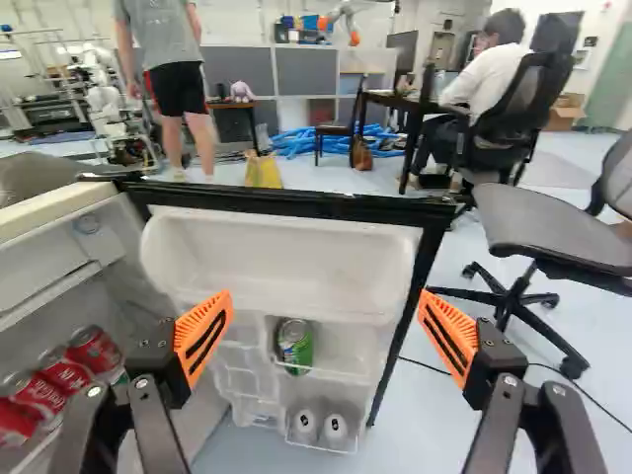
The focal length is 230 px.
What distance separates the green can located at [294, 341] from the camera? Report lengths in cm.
42.7 cm
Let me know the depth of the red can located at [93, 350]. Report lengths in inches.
18.2 in
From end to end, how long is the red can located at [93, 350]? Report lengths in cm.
11.0 cm
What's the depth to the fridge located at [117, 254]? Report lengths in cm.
44.9 cm
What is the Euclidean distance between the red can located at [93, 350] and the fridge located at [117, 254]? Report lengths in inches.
8.2 in
